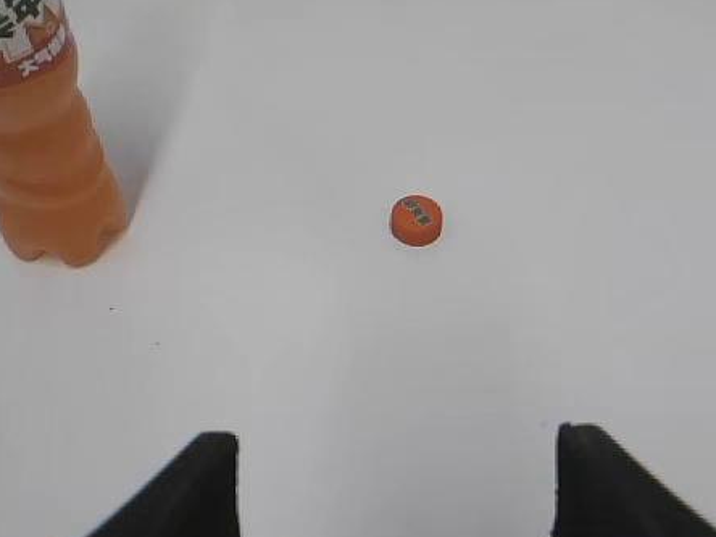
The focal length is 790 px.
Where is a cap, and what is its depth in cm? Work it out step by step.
Location: (418, 220)
Endpoints: (417, 194), (417, 247)
Span in the image = 247 − 194 = 53 px
Actual span ≈ 2.9 cm
Distance from the camera = focal length × actual span / span in the image = 790 × 2.9 / 53 = 43.2 cm
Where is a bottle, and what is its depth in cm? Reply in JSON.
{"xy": [28, 147], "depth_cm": 32.7}
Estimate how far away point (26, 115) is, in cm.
31.5
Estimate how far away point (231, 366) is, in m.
0.379
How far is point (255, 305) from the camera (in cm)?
40.1
